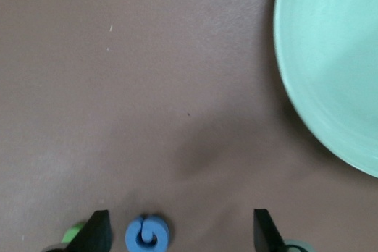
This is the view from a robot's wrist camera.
how much do i slide the jaws over and up or down so they're lined up on the blue round letter at (148, 238)
Answer in cm.
=> Left by 2.6 cm and down by 3.3 cm.
How far laterally do the gripper fingers have to travel to be aligned with the mint green plate at (358, 64) (cm)?
=> Right by 11.8 cm.
how far till the fingertips are even with the blue round letter at (148, 238)
Answer in cm.
=> Roughly 3.5 cm.
